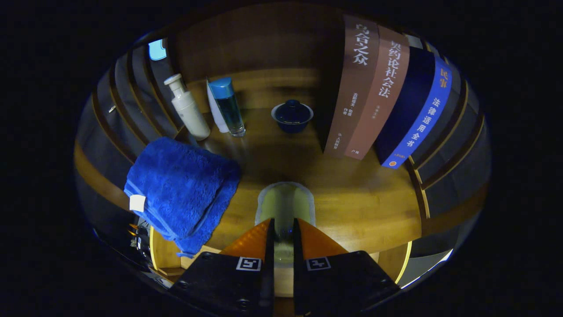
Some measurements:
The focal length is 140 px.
What depth does the camera see the dark blue lidded bowl at pixel 292,115 at? Answer in a sentence.
Its depth is about 239 millimeters.
Determine whether the white pump bottle at pixel 188,110 is positioned farther from the camera than the folded blue towel at pixel 180,184.
Yes.
Please tell me the depth of the wooden countertop at pixel 352,198 as seen from the camera. Answer in a sentence.
It's roughly 194 millimeters from the lens.
How far does the spot at pixel 180,216 lie from the point of view of this shot? Tell me briefly.
Estimated at 122 millimeters.
how far between the white pump bottle at pixel 188,110 and the spot at pixel 198,217
Tell me briefly.
214 millimeters or so.
What is the depth separation between the spot at pixel 198,217 and the spot at pixel 185,147, the farther of the two? Tell me briefly.
Roughly 44 millimeters farther from the camera.
The spot at pixel 204,175: less than 200 millimeters from camera?
Yes.
Camera-to-spot at pixel 202,156 range? Tell me briefly.
171 millimeters, roughly.
